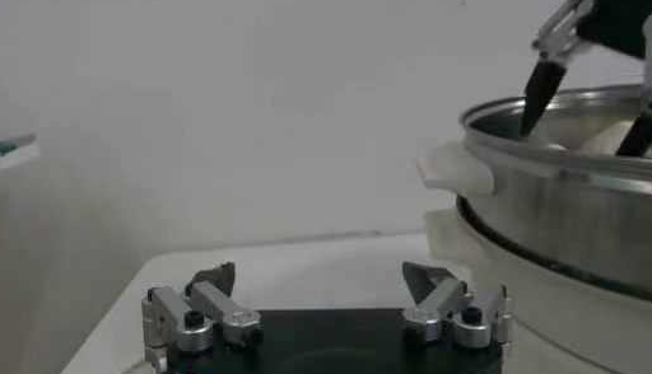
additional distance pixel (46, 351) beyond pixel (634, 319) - 49.9 centimeters
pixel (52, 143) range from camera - 60.4 centimeters
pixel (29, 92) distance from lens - 57.8 centimeters
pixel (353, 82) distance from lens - 58.5 centimeters
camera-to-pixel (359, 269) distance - 56.6 centimeters
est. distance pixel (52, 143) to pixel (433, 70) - 57.2 centimeters
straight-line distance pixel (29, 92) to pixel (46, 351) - 46.5 centimeters
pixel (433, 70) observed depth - 58.3 centimeters
